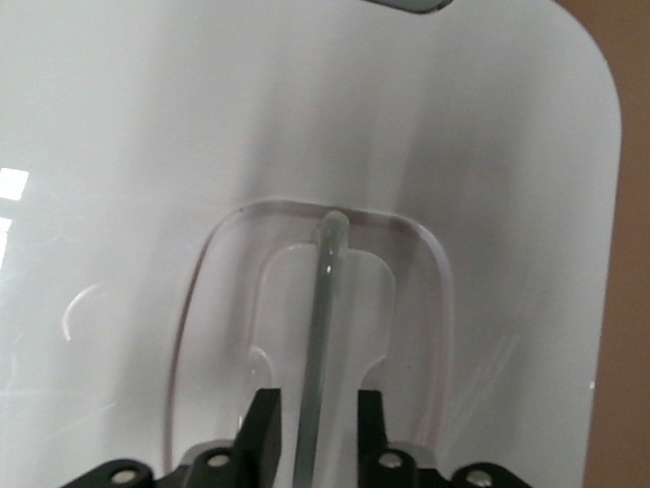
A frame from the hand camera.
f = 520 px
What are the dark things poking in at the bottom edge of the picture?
Black gripper fingers

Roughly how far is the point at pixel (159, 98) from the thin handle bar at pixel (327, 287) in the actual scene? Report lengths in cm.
9.8 cm

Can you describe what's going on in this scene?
A gripper with two black fingers is positioned over a shiny white surface with rounded corners. Between the fingers is a slim grey bar that runs across a recessed area. A brown surface shows along the right side.

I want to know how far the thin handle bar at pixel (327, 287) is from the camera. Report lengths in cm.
20.0 cm

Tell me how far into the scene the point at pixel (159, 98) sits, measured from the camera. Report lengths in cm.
20.4 cm

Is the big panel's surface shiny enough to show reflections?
Yes, it is

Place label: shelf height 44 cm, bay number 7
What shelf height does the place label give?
The label gives a shelf height of 44 cm.

